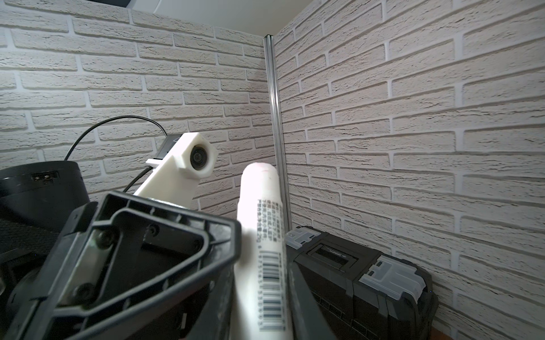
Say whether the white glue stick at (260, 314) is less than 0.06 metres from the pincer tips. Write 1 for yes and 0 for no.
1
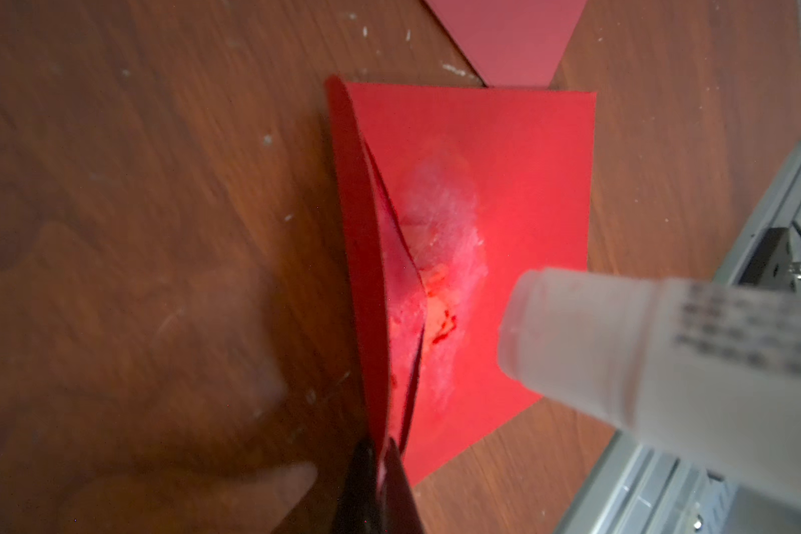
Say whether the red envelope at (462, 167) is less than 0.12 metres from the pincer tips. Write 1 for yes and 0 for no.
1
